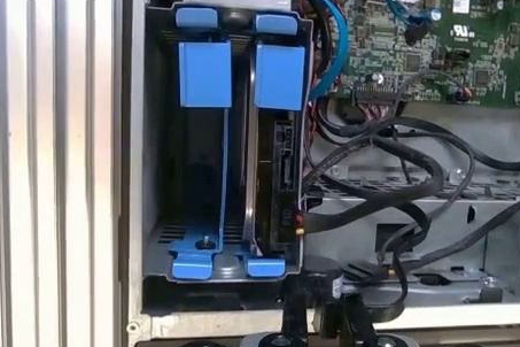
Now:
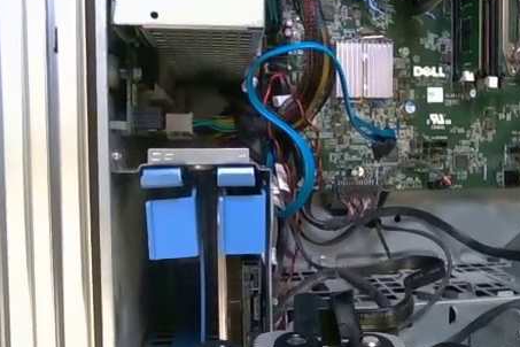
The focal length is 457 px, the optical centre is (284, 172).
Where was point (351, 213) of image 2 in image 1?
[369, 119]
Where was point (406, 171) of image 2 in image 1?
[426, 83]
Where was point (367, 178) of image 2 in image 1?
[387, 86]
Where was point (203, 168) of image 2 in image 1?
[239, 16]
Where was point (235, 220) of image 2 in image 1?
[272, 71]
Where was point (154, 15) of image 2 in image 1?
out of view
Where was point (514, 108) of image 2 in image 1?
out of view
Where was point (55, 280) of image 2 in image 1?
[59, 172]
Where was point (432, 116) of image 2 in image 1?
[456, 27]
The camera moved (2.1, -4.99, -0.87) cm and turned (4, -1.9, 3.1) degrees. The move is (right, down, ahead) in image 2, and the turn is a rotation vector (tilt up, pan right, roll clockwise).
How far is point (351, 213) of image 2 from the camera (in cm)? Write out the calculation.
Same point in image 1: (369, 119)
Lens distortion: small
Without the rotation = (369, 119) rotated by (-4, 1.9, -3.1) degrees = (382, 146)
Disparity in y = 146 - 213 = -67 px
Pixels from centre = 146 - 172 = -26 px
Depth = (focal length * move down - pixels from centre * move ahead) / disparity = (457 * (-4.99) - (-26) * (-0.87)) / (-67) = (-2280.43 - 22.62) / (-67) = -2303.05 / (-67) = 34.4 cm
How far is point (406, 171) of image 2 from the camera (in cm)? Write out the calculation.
Same point in image 1: (426, 83)
Lens distortion: small
Without the rotation = (426, 83) rotated by (-4, 1.9, -3.1) degrees = (437, 107)
Disparity in y = 107 - 171 = -64 px
Pixels from centre = 107 - 172 = -65 px
Depth = (focal length * move down - pixels from centre * move ahead) / disparity = (457 * (-4.99) - (-65) * (-0.87)) / (-64) = (-2280.43 - 56.55) / (-64) = -2336.98 / (-64) = 36.5 cm
